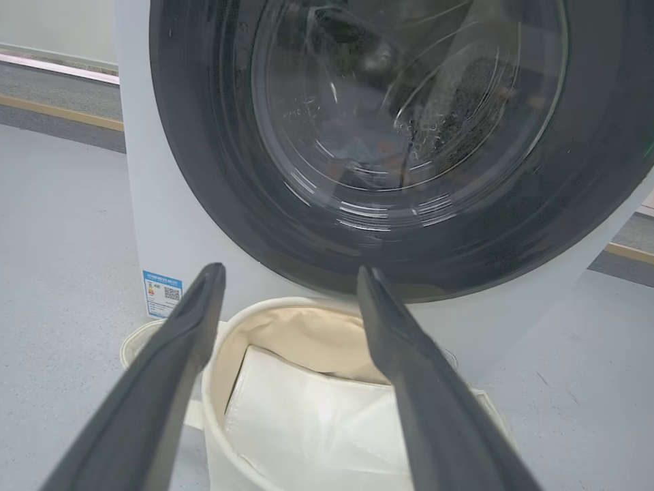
Which of these two is further from the camera: the small blue label, the spot at pixel (644,115)? Answer in a sentence. Write unknown for anything that's not in the picture.
The small blue label lies farther out.
Say the depth of the washing machine near (154,204). Answer in a sentence. Write unknown for anything that's not in the picture.
It's roughly 18in from the lens.
Along the viewing direction, how far away is the spot at pixel (488,158)? Tell me briefly.
Roughly 15in.
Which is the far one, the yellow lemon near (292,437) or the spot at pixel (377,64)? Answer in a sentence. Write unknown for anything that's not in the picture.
unknown
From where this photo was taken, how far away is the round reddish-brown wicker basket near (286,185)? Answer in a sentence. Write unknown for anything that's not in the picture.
unknown
